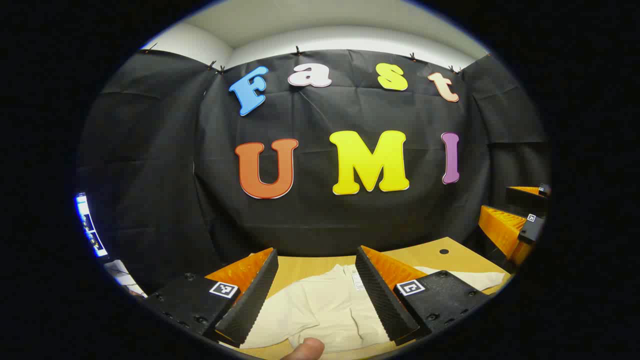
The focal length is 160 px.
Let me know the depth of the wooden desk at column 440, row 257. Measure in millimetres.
Estimated at 477 mm.

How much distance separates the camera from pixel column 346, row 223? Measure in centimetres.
Depth: 65.5 cm.

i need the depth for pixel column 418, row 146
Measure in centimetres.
Pixel column 418, row 146 sits about 62.0 cm away.

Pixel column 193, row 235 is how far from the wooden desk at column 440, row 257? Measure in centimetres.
I get 117.6 cm.

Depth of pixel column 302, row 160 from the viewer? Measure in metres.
0.656 m from the camera.

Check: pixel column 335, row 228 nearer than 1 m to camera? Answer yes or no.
Yes

